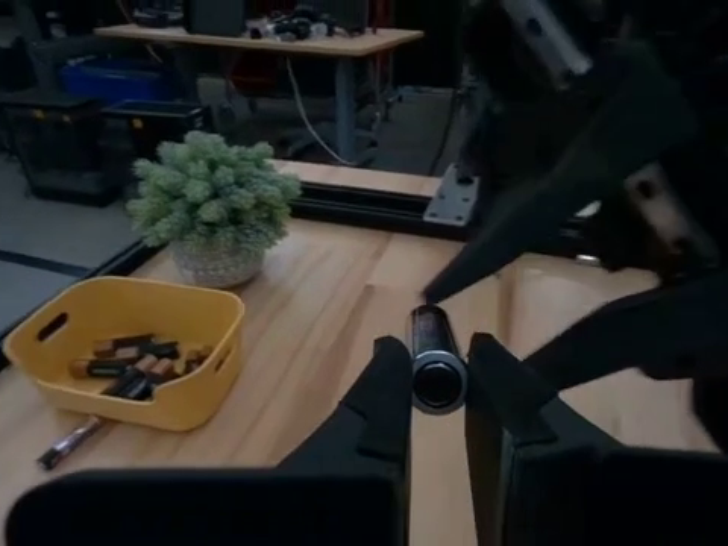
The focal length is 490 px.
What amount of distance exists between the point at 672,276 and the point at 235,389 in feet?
1.050

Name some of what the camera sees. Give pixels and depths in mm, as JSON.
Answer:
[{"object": "yellow tray", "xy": [128, 354], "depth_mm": 399}, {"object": "dark cylindrical battery", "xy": [434, 363], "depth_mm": 94}]

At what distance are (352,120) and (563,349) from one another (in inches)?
109.24

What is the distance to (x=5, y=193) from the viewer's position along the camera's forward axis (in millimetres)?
2745

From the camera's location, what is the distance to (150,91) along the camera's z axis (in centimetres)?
278.3

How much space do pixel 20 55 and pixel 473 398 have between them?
3881 millimetres

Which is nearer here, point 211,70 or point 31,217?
point 31,217

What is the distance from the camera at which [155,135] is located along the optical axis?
7.336ft

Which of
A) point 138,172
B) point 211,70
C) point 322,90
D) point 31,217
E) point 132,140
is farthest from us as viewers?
point 211,70

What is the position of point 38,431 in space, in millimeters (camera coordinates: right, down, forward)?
(-233, 114, 350)

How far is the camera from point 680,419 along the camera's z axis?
0.352 meters

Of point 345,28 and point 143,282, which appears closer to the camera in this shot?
point 143,282

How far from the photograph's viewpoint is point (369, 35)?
251.6 centimetres

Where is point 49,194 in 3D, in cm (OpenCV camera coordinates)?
(-170.0, -42.1, 265.3)

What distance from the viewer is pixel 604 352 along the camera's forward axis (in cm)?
11.4

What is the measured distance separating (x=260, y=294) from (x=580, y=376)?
40.8 centimetres

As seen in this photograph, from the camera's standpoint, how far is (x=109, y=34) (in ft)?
9.319

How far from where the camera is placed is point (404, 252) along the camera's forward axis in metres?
0.557
